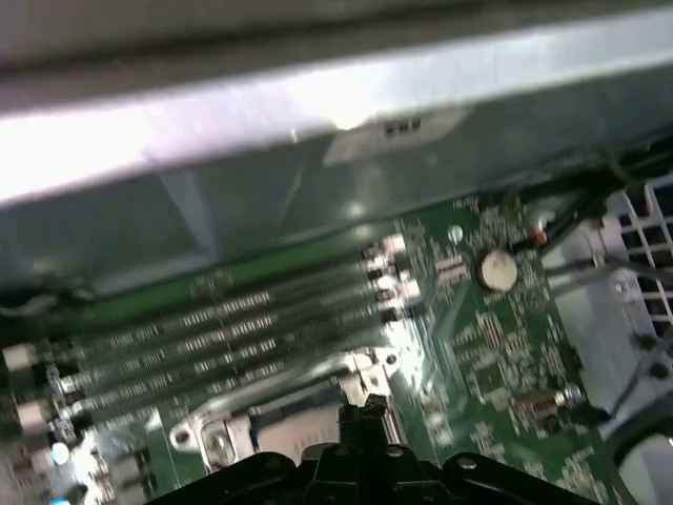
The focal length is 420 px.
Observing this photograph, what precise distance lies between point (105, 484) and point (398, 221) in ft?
0.54

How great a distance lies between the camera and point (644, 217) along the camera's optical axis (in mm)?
226

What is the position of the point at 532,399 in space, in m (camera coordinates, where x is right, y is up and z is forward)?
(0.094, -0.067, 0.198)

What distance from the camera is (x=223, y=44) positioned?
0.04 m

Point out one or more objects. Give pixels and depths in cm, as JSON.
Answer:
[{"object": "coin battery", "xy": [496, 270], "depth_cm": 20.6}]

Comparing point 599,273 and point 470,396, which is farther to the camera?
point 599,273

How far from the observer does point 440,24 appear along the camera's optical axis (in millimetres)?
45

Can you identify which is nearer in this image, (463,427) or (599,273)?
(463,427)

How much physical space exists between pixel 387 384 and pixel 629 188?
0.573 ft

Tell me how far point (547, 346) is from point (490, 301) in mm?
40

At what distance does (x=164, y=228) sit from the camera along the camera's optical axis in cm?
11.1

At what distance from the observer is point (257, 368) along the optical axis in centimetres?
17.9

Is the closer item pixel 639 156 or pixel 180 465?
pixel 180 465

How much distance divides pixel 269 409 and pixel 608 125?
171mm

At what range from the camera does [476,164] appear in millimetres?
151

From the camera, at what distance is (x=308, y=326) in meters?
0.19

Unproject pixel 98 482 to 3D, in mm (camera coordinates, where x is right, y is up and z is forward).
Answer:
(-92, -87, 160)

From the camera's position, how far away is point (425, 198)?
0.19m
